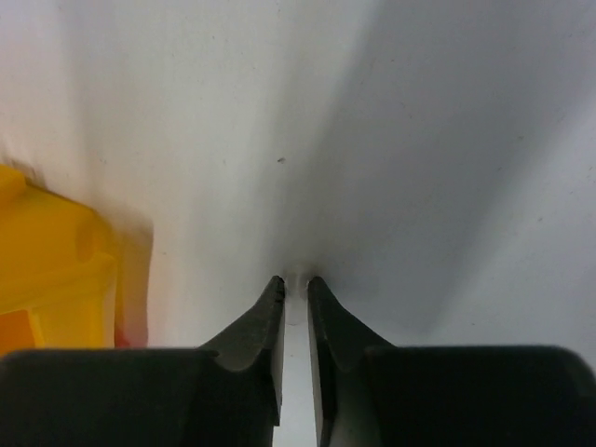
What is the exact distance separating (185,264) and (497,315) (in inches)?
5.09

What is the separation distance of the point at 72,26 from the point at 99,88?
1.8 cm

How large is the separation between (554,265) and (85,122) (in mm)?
162

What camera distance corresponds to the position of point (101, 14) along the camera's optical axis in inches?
3.90

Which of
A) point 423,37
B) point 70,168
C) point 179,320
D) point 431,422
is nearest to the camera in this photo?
point 431,422

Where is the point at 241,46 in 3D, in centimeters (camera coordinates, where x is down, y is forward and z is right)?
(-4.7, 9.5, -1.6)

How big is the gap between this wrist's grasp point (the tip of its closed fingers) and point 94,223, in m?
0.09

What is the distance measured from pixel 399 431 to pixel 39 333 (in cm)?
14.8

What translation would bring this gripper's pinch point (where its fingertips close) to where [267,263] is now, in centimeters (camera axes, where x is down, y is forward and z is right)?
(-0.8, 0.0, -1.2)

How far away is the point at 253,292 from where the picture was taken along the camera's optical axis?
0.17 meters

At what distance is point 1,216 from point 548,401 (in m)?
0.17

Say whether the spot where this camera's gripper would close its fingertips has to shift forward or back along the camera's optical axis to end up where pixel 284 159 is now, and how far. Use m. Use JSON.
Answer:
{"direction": "back", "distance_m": 0.034}

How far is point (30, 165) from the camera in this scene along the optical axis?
14.7cm

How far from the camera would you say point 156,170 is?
0.432 feet

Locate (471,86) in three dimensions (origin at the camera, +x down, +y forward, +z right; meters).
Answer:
(-0.034, 0.087, 0.041)

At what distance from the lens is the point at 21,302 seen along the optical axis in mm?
116

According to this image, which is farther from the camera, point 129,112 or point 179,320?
point 179,320

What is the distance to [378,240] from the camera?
0.13 metres

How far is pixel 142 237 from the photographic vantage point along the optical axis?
0.16 metres

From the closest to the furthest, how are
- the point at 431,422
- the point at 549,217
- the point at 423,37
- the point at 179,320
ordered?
the point at 431,422
the point at 423,37
the point at 549,217
the point at 179,320

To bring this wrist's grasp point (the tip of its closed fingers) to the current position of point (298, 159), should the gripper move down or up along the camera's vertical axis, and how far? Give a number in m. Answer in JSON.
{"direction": "up", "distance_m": 0.044}

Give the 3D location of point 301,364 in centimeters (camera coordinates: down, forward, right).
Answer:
(7.4, 19.6, -0.1)

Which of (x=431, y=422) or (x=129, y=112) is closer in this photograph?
(x=431, y=422)

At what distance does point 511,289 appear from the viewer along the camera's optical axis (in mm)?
125

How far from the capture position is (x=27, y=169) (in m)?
0.15

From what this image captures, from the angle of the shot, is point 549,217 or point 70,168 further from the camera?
point 70,168

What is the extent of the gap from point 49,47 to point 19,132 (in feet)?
0.15
